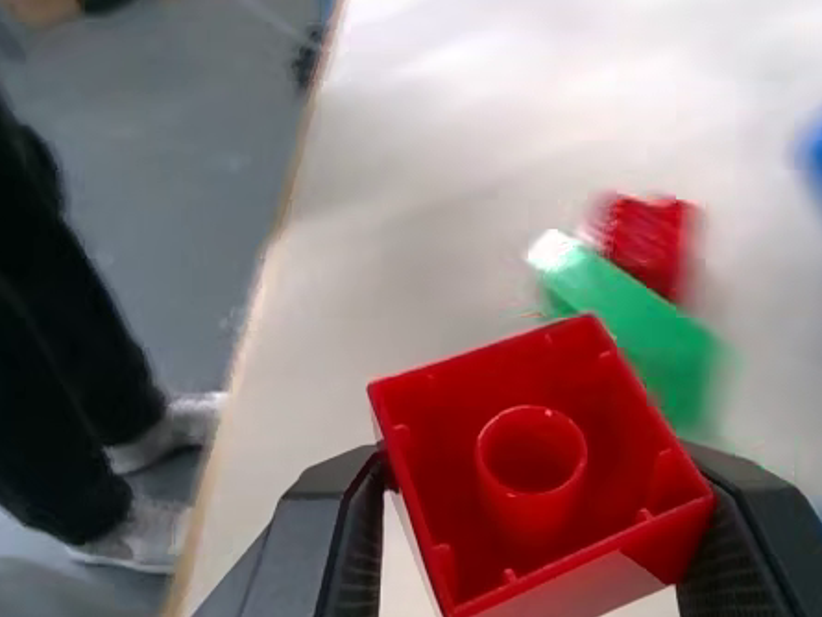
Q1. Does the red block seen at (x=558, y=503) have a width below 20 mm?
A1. no

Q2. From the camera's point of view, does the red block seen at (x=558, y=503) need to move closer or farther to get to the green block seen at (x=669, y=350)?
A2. farther

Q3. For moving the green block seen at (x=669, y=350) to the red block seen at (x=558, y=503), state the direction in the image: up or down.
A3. down

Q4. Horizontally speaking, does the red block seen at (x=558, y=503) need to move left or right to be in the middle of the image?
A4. left

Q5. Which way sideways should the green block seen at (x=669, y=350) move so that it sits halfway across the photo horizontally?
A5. left

